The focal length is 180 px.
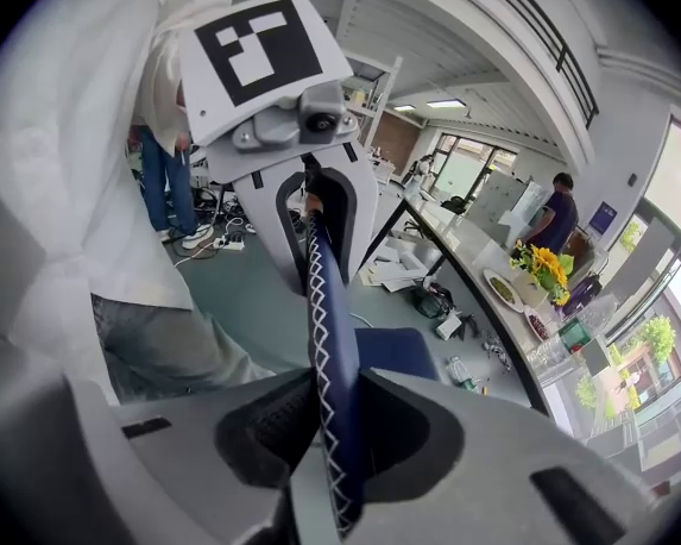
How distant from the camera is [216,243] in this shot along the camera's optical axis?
1.22m

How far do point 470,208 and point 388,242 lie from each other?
284.1cm

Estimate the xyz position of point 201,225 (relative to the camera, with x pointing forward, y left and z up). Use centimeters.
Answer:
(134.6, 123.8, 42.8)

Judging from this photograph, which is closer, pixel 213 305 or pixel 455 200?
pixel 213 305

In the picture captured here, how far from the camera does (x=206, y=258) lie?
3.687ft

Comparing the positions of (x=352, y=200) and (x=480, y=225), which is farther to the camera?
(x=480, y=225)

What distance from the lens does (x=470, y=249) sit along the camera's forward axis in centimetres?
55.8

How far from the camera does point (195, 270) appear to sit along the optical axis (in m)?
1.03

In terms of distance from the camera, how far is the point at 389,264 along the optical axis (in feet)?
5.43

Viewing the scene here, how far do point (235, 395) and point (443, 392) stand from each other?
0.272ft

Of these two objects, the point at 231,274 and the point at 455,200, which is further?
the point at 455,200

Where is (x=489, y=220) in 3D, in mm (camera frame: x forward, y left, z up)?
(2804, -2840, 1014)

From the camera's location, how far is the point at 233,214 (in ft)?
4.83

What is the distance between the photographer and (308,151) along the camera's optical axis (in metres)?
0.11

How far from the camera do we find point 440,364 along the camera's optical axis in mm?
1039

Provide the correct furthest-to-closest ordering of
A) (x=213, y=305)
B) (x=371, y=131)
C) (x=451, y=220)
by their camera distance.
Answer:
(x=371, y=131) > (x=213, y=305) > (x=451, y=220)

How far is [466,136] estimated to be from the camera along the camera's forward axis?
12.185 ft

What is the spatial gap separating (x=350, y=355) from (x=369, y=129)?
1.87m

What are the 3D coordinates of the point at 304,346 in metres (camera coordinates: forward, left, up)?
(0.925, 0.196, -0.406)

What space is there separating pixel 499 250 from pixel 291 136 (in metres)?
1.11

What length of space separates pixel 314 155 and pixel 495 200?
4234mm

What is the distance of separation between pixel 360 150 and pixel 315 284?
103 mm

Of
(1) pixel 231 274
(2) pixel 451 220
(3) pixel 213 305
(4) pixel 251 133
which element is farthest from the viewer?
(1) pixel 231 274
